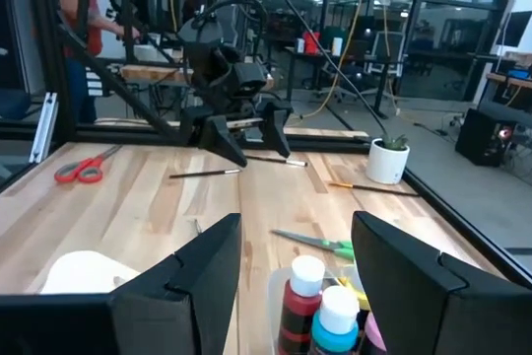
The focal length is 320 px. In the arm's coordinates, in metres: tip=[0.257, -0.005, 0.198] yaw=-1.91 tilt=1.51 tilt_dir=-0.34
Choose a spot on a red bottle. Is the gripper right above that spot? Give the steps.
Red bottle: pixel (300, 302)
Going straight down, the gripper lands: below the image
Error right in the image ≈ 0.017 m
Error up in the image ≈ 0.097 m
Image right, in the arm's axes = (cos(yaw), sin(yaw)) = (cos(-1.91), sin(-1.91)) = (-0.333, -0.943)
Image up, in the arm's axes = (-sin(yaw), cos(yaw)) = (0.943, -0.333)
Move = error right × image right + error up × image up = 0.017 × (-0.333, -0.943) + 0.097 × (0.943, -0.333) = (0.086, -0.048) m
New position = tip + move = (0.257, -0.005) + (0.086, -0.048) = (0.343, -0.053) m
Length of the move = √(0.086² + (-0.048)²) = 0.098 m
Lined up (within 0.02 m)? 0.098 ≥ 0.02, so no
